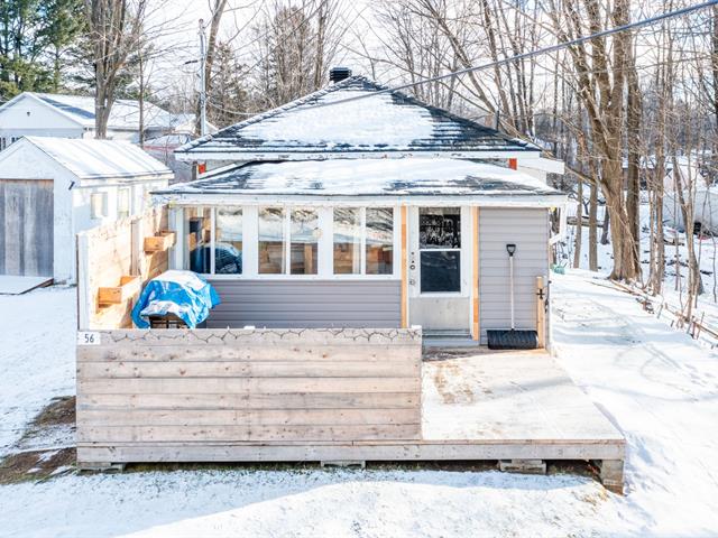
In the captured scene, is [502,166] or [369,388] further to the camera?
[502,166]

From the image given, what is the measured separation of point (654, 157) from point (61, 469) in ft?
64.6

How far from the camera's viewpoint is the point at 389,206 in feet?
29.6

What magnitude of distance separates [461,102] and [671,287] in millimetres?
15662

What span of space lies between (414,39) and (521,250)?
2077 centimetres

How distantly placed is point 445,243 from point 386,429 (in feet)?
13.7

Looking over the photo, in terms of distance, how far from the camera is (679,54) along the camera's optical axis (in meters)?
19.5

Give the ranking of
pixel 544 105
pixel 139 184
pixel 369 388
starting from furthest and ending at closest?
pixel 544 105, pixel 139 184, pixel 369 388

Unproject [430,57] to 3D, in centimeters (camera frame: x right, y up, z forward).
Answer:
(295, 876, 2894)

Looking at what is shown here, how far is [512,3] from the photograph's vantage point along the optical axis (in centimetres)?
2125

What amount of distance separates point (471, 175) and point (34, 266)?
10.4 meters

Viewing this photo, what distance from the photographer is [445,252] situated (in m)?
9.55

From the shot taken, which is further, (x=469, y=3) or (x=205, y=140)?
(x=469, y=3)

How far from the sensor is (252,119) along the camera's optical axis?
12.1m

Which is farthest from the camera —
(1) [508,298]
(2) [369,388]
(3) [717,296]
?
(3) [717,296]

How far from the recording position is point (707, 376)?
8.81 m

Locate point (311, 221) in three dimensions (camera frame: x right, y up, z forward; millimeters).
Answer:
(-651, 651, 9547)

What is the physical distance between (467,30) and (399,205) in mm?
15825

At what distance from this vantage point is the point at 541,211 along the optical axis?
9.28 m

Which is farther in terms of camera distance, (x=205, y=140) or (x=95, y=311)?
(x=205, y=140)

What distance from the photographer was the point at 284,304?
9516mm

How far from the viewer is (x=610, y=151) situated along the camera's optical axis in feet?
59.9

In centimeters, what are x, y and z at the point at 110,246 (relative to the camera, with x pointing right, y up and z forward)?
(-249, 23, 702)
